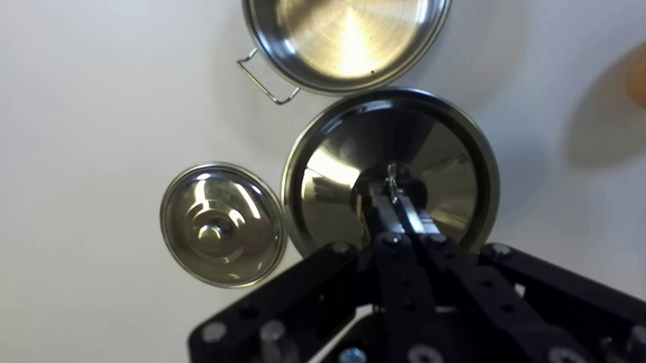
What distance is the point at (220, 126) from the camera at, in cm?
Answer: around 24.2cm
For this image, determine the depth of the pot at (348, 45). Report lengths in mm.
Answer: around 210mm
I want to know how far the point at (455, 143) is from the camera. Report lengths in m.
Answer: around 0.176m
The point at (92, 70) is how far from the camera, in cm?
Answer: around 24.7cm
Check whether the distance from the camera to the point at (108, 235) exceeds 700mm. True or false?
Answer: false
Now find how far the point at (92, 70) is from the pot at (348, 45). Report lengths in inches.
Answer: around 6.8in
